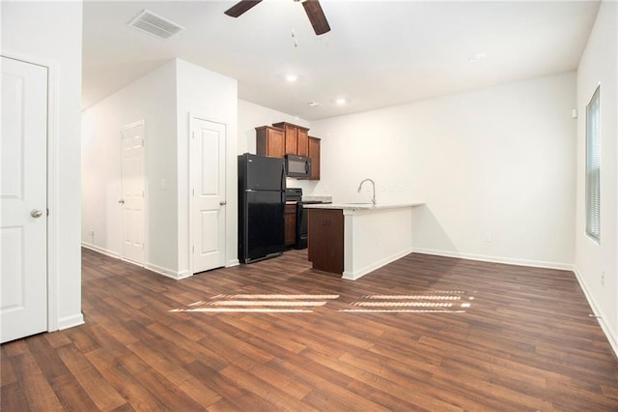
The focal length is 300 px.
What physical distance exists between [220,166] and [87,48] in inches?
77.9

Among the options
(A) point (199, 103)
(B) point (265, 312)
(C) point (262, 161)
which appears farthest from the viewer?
(C) point (262, 161)

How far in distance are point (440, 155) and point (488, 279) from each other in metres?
2.30

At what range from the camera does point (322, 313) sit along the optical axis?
8.71 ft

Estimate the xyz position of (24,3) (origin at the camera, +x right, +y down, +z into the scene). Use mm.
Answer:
(-2093, -1489, 2199)

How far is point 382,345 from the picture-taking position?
2.09 meters

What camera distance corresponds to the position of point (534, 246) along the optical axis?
4414 millimetres

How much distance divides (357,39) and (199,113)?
219cm

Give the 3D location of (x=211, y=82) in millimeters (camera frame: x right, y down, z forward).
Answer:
(-1338, -1698, 4121)

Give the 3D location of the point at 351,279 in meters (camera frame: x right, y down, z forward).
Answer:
(0.53, 0.91, 3.69)

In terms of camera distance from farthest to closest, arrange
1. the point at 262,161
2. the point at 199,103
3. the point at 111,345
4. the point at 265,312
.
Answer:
the point at 262,161, the point at 199,103, the point at 265,312, the point at 111,345

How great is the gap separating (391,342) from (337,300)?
2.98 feet

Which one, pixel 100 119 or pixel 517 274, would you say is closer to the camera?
pixel 517 274

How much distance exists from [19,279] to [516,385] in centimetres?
334

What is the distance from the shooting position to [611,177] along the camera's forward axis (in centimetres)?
227

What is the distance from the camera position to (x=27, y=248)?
2221 mm

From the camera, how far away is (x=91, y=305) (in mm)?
2861

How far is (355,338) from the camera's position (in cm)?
221

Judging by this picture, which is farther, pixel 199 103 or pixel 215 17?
pixel 199 103

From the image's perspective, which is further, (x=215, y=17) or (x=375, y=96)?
(x=375, y=96)

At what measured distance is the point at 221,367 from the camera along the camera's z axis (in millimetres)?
1836

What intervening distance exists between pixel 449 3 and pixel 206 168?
3.27 m

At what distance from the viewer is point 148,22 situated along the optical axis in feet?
9.55
